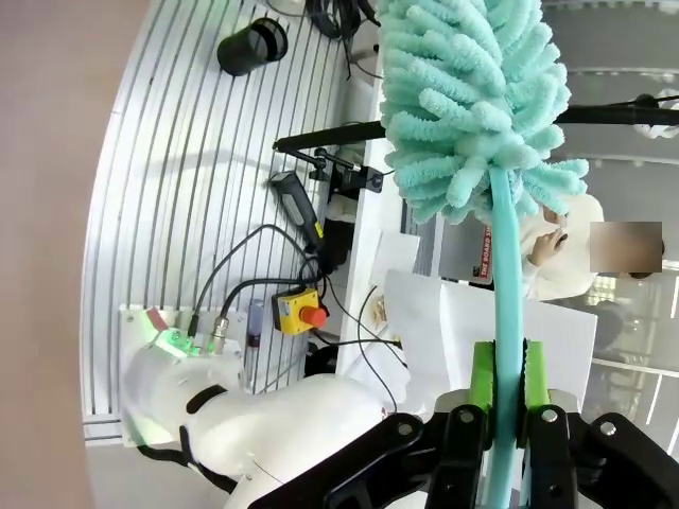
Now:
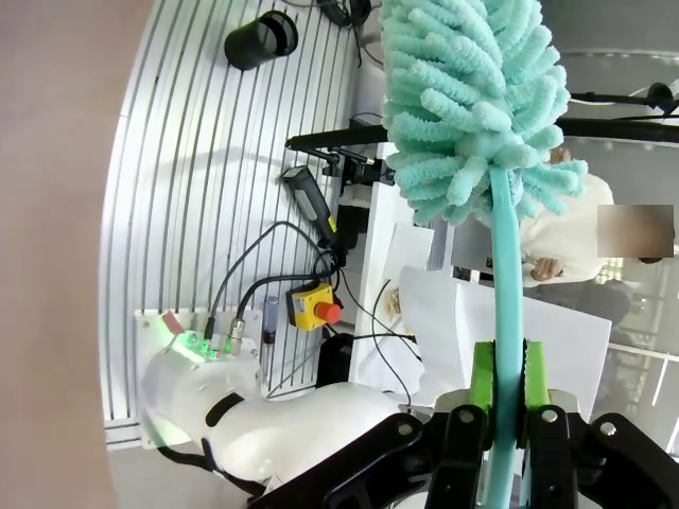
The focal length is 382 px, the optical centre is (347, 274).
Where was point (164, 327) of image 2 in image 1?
[149, 322]
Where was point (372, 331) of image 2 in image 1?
[358, 337]
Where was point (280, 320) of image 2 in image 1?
[265, 324]
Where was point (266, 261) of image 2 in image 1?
[252, 263]
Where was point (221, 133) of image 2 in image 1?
[211, 134]
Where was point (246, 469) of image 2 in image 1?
[224, 462]
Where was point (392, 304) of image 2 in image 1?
[377, 312]
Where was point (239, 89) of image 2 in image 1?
[230, 94]
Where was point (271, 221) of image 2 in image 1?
[257, 223]
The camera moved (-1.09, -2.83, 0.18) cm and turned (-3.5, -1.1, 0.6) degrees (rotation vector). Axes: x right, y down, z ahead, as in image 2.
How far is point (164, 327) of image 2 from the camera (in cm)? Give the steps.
In image 1: (149, 322)
Lens distortion: too large to triangulate
Depth by eye ≈ 44.1 cm
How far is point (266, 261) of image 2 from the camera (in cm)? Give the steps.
In image 1: (252, 263)
Lens distortion: small
Without the rotation = (252, 263) rotated by (3.5, 1.1, -0.6) degrees = (259, 241)
Disparity in y = 241 - 261 = -20 px
Pixels from centre = 241 - 274 = -33 px
Depth = (focal length · move down - pixels from centre · move ahead) / disparity = (382 · (-2.83) - (-33) · 0.18) / (-20) = (-1081.06 - (-5.94)) / (-20) = -1075.12 / (-20) = 53.8 cm
